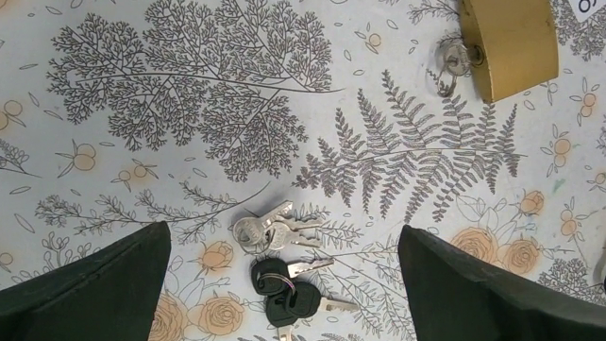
Robot self-check: advance 1 centimeter in gripper direction; still short of the black-headed key located at (307, 299)? Write 1 for yes and 0 for no. 1
Say the depth of the padlock located at (504, 13). I need it in cm. 23.8
what's the side-to-side gap from the fingers to the black-headed key located at (307, 299)
I need it in cm. Use signs: + is right. 1.2
Figure out whether the padlock located at (504, 13) lies left or right of the hand. right
